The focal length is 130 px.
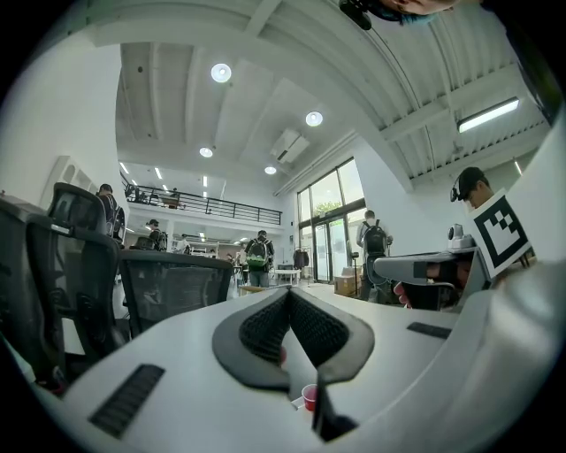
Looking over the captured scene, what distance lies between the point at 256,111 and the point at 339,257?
5355 millimetres

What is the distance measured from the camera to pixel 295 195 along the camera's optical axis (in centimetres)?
607.5

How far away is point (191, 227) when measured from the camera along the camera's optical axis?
14.769 ft

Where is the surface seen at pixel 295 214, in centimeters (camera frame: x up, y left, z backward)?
(47.2, -46.3, -582.6)

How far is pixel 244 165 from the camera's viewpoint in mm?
5419

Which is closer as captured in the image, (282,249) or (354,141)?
(354,141)

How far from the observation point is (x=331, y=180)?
15.938 feet

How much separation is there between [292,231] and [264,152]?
3418mm

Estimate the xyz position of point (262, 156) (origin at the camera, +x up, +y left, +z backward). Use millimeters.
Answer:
(2805, 932, -5033)

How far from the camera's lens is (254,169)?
563.3 centimetres

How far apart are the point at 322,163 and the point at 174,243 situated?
6.115m

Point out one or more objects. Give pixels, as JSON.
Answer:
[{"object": "cup", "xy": [309, 395]}]

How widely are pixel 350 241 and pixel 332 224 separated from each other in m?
0.940

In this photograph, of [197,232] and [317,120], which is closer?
[317,120]

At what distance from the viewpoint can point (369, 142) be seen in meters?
1.427

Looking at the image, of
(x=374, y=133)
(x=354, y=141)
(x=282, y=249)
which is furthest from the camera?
(x=282, y=249)

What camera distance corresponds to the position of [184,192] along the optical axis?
14.719 feet

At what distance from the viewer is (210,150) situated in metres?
3.913
